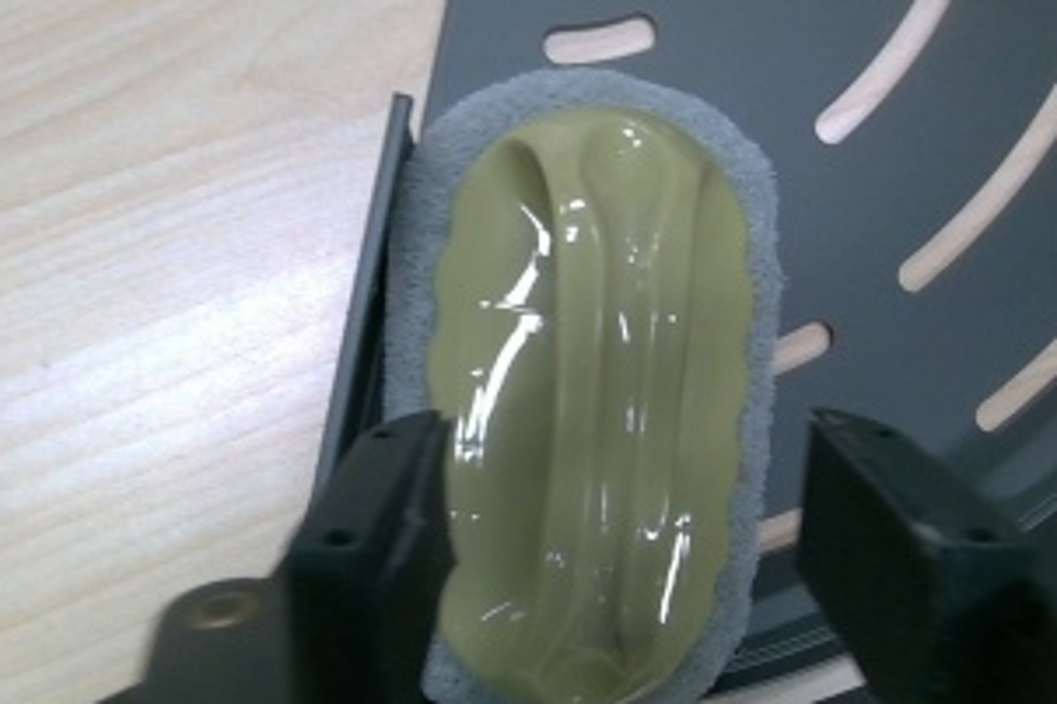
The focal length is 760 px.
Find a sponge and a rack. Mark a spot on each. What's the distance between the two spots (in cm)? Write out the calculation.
Sponge: pixel (600, 404), depth ~ 13.6 cm
Rack: pixel (1037, 225), depth ~ 18.4 cm
Offset across the image ~ 11.9 cm
Depth offset = 18.4 - 13.6 = 4.8 cm
Distance = sqrt(offset across the image**2 + depth offset**2) = sqrt(11.9**2 + 4.8**2) = 12.8 cm
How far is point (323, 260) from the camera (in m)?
0.170
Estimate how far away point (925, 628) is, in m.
0.074
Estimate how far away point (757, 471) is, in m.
0.161
